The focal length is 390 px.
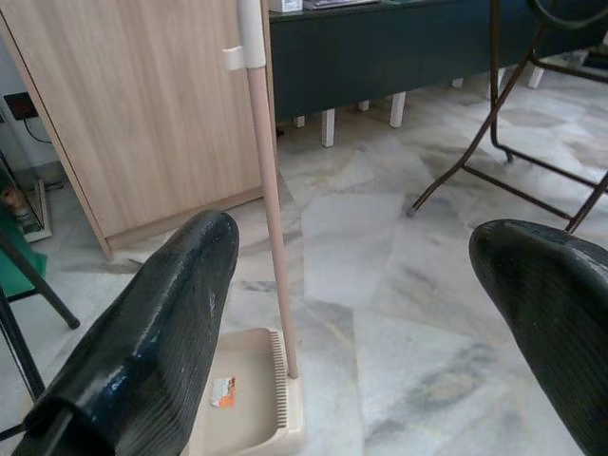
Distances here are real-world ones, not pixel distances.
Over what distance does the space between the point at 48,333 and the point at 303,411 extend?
644 mm

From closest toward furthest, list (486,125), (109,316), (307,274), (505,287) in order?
(109,316), (505,287), (307,274), (486,125)

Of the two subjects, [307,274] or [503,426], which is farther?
[307,274]

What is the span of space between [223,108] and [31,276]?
0.61 metres

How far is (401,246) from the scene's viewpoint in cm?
115.9

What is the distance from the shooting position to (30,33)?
0.79m

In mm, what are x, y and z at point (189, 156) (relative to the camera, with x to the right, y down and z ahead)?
(-333, -201, 1092)

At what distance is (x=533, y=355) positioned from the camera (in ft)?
0.26

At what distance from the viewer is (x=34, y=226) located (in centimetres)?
114.5

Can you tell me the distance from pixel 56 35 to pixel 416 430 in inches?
43.53

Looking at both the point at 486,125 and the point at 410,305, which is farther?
the point at 486,125

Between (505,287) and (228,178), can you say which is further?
(228,178)

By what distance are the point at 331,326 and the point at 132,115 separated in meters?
0.73

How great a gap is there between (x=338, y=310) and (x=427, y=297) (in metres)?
0.24

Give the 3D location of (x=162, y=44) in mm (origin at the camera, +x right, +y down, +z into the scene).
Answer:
(-339, -434, 900)

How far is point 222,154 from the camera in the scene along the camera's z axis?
1140mm

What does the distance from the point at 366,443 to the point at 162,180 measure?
0.84 m

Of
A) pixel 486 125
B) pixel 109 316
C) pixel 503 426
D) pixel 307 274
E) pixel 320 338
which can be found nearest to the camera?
pixel 109 316

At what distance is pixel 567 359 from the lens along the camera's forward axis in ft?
0.23

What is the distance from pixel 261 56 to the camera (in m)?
0.37

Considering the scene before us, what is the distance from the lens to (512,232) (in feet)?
0.29

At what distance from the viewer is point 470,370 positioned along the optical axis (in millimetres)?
847

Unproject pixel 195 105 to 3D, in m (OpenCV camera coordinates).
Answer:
(-0.295, -0.323, 1.018)
